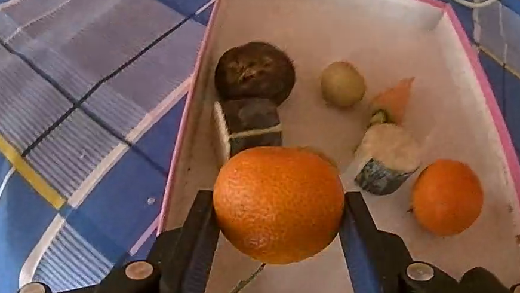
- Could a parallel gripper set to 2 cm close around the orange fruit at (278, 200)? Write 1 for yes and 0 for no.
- 0
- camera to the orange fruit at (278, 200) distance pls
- 9.6 cm
